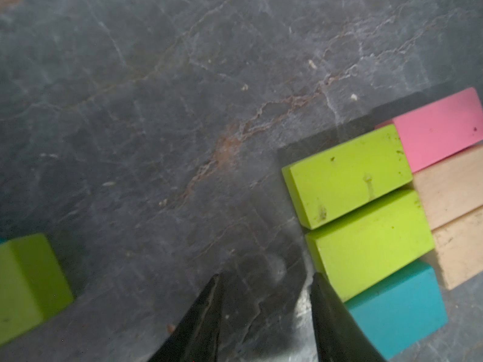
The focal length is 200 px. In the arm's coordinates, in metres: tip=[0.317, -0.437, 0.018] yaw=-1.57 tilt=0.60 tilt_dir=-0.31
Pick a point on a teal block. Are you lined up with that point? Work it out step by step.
Teal block: at (397, 306)
Spot straight below the gripper: (263, 284)
Gap right in the image: about 0.064 m
Gap up in the image: about -0.010 m
Image right, in the arm's axes = (cos(yaw), sin(yaw)) = (cos(-1.57), sin(-1.57)) = (0.001, -1.000)
Image up, in the arm's axes = (-sin(yaw), cos(yaw)) = (1.000, 0.001)
Move = gap right * image right + gap up * image up = 0.064 * (0.001, -1.000) + (-0.010) * (1.000, 0.001) = (-0.010, -0.064) m
New position = tip + move = (0.317, -0.437) + (-0.010, -0.064) = (0.307, -0.501) m
Distance to move = sqrt((-0.010)^2 + (-0.064)^2) = 0.065 m
Lined up (within 0.02 m)? 0.065 >= 0.02, so no
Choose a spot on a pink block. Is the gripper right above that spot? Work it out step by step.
Pink block: at (438, 129)
Spot straight below the gripper: (263, 284)
Gap right in the image: about 0.094 m
Gap up in the image: about 0.074 m
Image right, in the arm's axes = (cos(yaw), sin(yaw)) = (cos(-1.57), sin(-1.57)) = (0.001, -1.000)
Image up, in the arm's axes = (-sin(yaw), cos(yaw)) = (1.000, 0.001)
Move = gap right * image right + gap up * image up = 0.094 * (0.001, -1.000) + 0.074 * (1.000, 0.001) = (0.074, -0.094) m
New position = tip + move = (0.317, -0.437) + (0.074, -0.094) = (0.391, -0.531) m
Distance to move = sqrt(0.074^2 + (-0.094)^2) = 0.120 m
Lined up (within 0.02 m)? 0.120 >= 0.02, so no
